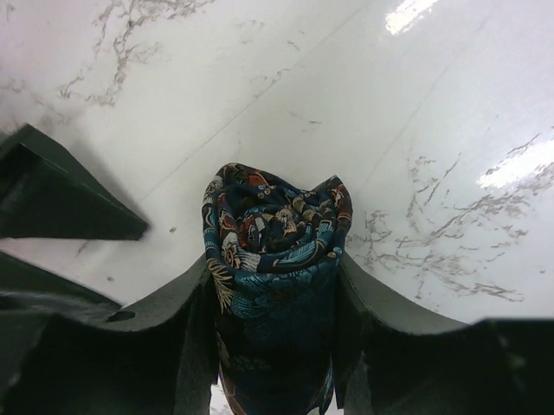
**Which one is farther, camera-wise: the point at 434,100 or the point at 189,18? Use a full sentence.**
Of the point at 434,100 and the point at 189,18, the more distant from the viewpoint is the point at 189,18.

**Depth check: which is nearer the camera, the point at 332,55 or the point at 369,335? Use a full sentence.**
Of the point at 369,335 and the point at 332,55, the one nearer the lens is the point at 369,335.

**Report the depth value at the point at 195,103. In mm, please. Tell me briefly.**
From the lens, the point at 195,103 is about 179mm away.

**If I'm looking through this camera, how far away is the point at 387,246? In mm, please. Tell me briefly.**
From the lens, the point at 387,246 is about 161mm away.

**Under 340mm from the camera, the point at 325,164? True or false?**
True.

**need distance the point at 387,246 to the point at 325,164
In mm, please. Tell me briefly.**
The point at 387,246 and the point at 325,164 are 49mm apart.

